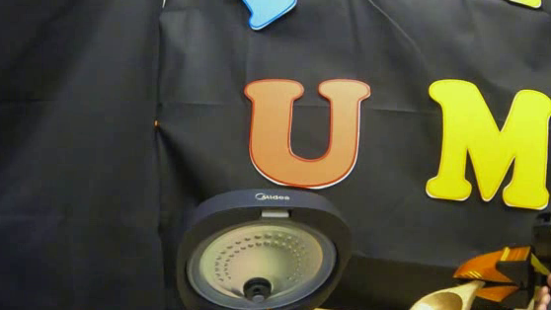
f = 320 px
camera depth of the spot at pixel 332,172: 0.736m
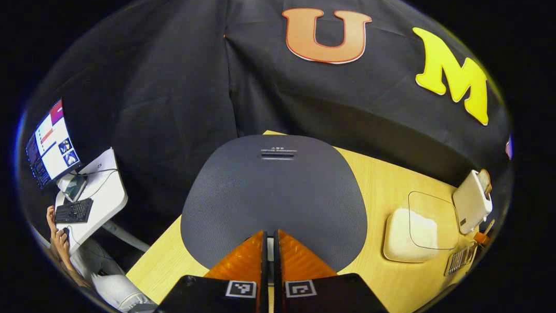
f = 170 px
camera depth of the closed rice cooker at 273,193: 0.172m
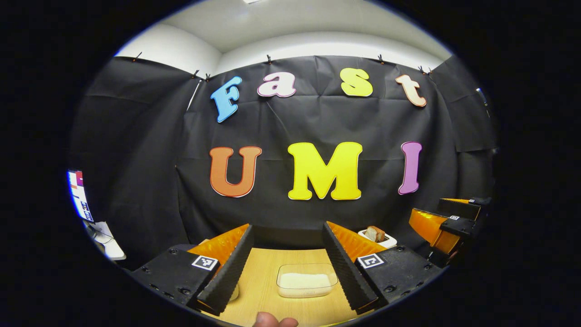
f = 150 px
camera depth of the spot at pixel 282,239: 0.625m
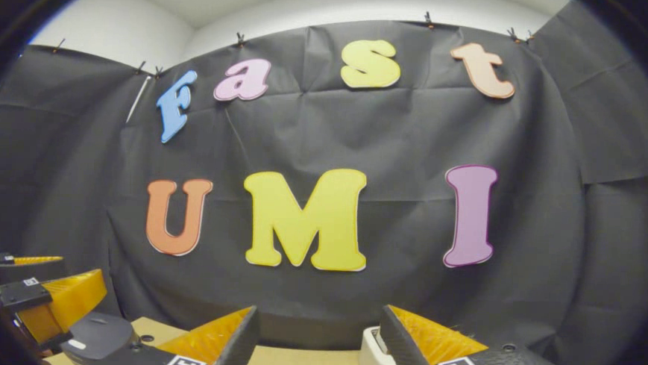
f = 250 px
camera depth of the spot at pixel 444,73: 0.702m
